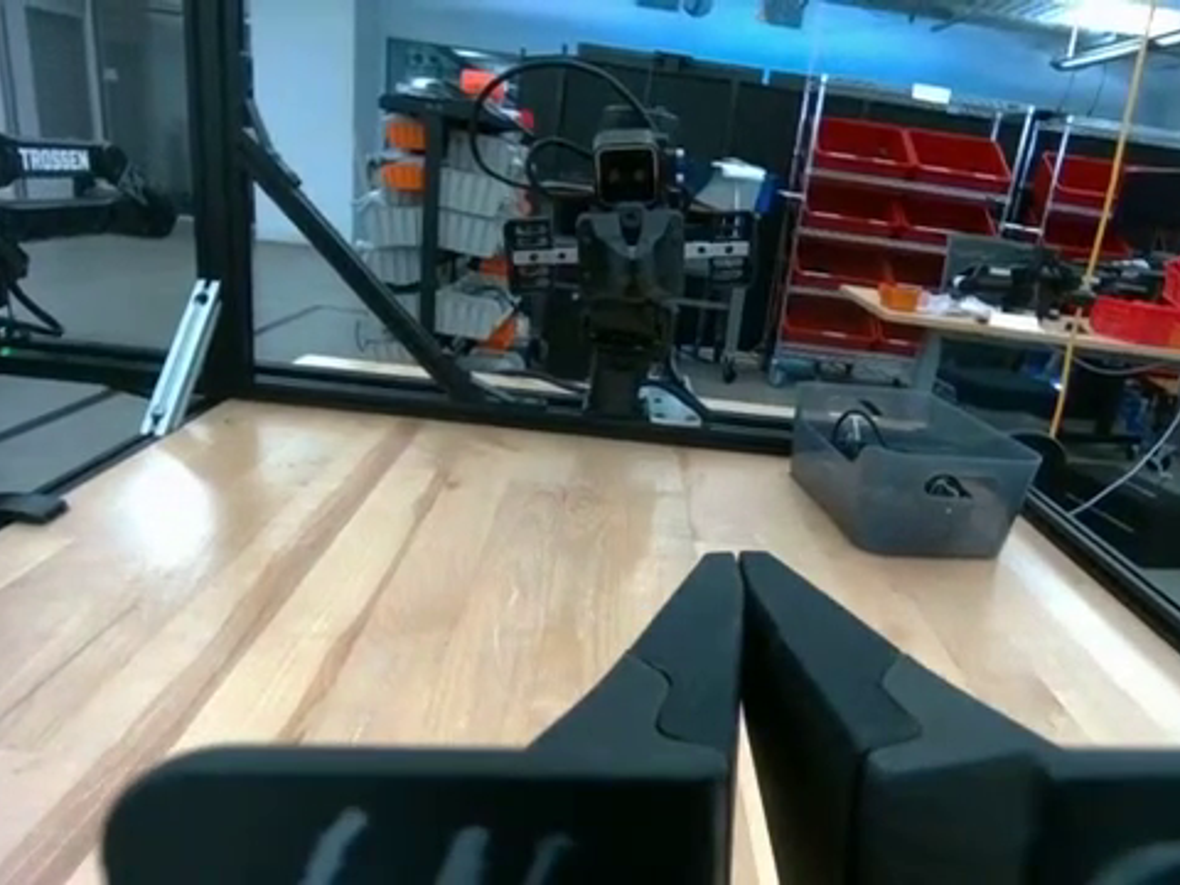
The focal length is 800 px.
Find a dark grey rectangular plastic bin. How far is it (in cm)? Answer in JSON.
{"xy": [923, 500], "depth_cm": 56.0}
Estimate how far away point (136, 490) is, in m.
0.52
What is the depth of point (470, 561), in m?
0.49
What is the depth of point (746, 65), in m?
4.18
